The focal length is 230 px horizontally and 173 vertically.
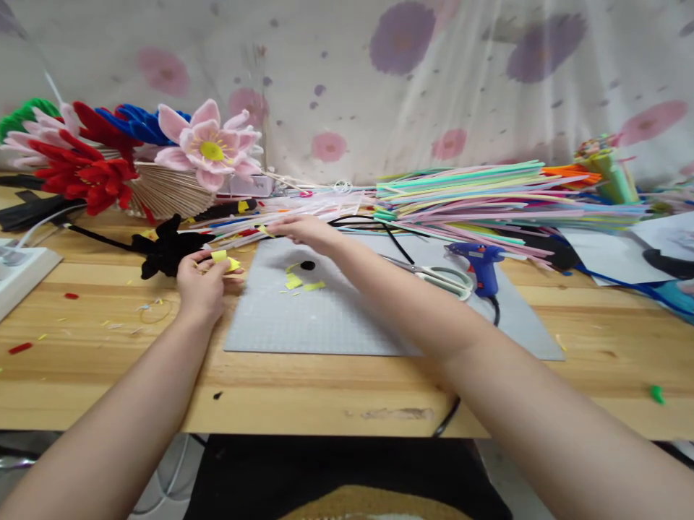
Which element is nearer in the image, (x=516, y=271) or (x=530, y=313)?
(x=530, y=313)

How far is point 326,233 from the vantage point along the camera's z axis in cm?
29.4

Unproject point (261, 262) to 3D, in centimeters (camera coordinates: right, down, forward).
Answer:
(-14.8, 0.7, 37.9)

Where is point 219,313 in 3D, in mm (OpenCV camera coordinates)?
(-165, 91, 278)

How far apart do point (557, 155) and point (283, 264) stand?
0.676m

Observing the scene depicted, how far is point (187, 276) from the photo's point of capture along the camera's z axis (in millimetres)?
265

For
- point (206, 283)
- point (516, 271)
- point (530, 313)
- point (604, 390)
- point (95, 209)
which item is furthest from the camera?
point (516, 271)

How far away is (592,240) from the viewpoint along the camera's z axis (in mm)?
531

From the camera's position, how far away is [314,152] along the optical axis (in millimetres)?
505

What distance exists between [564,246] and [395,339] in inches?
18.03

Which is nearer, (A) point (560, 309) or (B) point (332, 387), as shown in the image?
(B) point (332, 387)

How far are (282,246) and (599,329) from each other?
534 mm

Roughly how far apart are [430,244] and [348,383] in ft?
1.180

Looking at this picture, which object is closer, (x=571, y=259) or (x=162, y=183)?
(x=162, y=183)

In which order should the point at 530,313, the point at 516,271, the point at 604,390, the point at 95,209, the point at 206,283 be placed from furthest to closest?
the point at 516,271 > the point at 530,313 > the point at 604,390 > the point at 95,209 > the point at 206,283

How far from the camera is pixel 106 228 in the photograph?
0.408 m

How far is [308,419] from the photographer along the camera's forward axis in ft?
0.788

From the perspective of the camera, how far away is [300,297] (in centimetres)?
34.1

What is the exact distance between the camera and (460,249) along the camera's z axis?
0.420 metres

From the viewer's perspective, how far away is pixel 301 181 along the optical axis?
0.567 metres

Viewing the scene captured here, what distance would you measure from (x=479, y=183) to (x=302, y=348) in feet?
1.666

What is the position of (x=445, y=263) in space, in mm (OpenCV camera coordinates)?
(177, 9, 446)

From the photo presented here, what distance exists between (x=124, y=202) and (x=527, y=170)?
0.693 m
